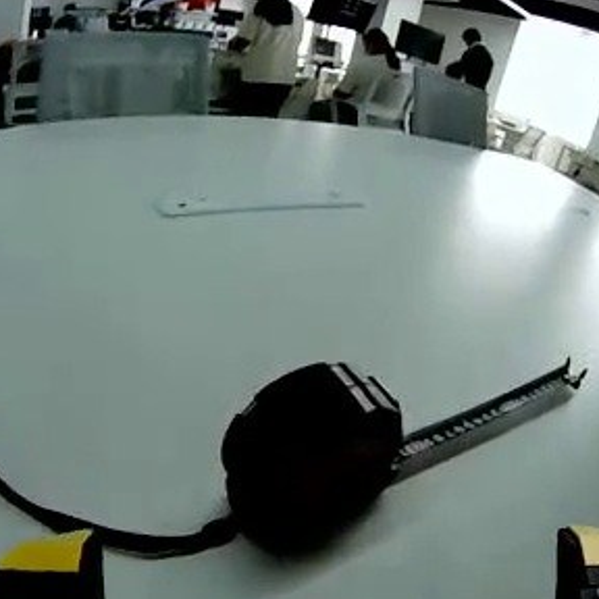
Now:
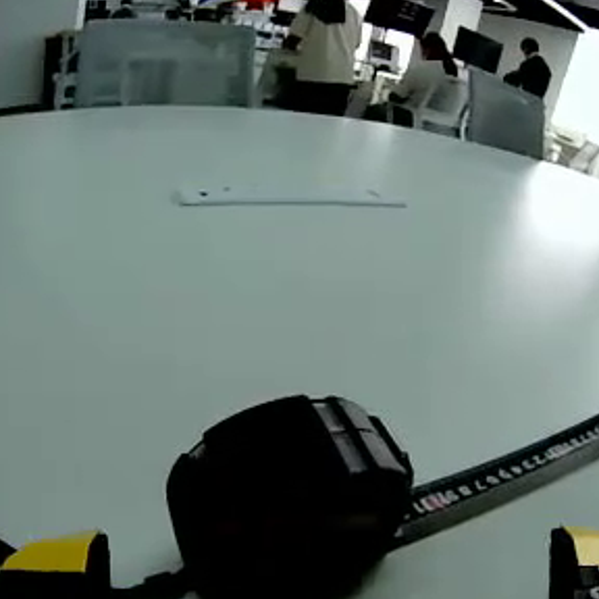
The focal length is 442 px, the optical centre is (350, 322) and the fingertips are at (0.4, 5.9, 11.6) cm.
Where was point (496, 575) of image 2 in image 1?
[467, 506]
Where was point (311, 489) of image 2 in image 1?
[340, 425]
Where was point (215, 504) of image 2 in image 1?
[268, 447]
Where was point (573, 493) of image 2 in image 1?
[527, 440]
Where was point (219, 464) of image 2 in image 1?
[266, 419]
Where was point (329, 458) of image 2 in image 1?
[350, 403]
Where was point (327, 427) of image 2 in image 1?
[344, 382]
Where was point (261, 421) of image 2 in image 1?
[295, 382]
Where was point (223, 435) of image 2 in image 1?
[269, 395]
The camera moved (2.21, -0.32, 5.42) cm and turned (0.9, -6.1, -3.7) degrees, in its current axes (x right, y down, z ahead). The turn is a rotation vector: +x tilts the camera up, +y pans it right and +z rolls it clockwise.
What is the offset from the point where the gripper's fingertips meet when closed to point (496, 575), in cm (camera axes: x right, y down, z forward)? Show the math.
Match in image 1: (467, 506)
Lens distortion: too large to triangulate
Estimated depth ≈ 18.0 cm
Right of the camera ≈ 7.0 cm
Down from the camera ≈ 12.2 cm
From the fingertips = (right, down, depth) − fingertips = (7.0, 12.2, 18.0) − (0.4, 5.9, 11.6) = (6.6, 6.3, 6.4) cm
Would closing now pinch that exact spot? no
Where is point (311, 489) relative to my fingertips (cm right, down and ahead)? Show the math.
Match in image 1: (340, 425)
Lens distortion: small
Without the rotation = (340, 425) rotated by (-0.9, 6.1, 3.7) degrees = (380, 433)
Shift in x = 380 − 311 = 69 px
Pixels from centre = 380 − 350 = 30 px
Depth = (focal length × move right − pixels from centre × move ahead) / shift = (442 × 2.21 − 30 × 5.42) / 69 = (976.82 − 162.6) / 69 = 814.22 / 69 = 11.8 cm
Right of the camera ≈ -1.1 cm
Down from the camera ≈ 4.7 cm
From the fingertips = (right, down, depth) − fingertips = (-1.1, 4.7, 11.8) − (0.4, 5.9, 11.6) = (-1.5, -1.2, 0.2) cm
Would closing now pinch that exact spot? maybe
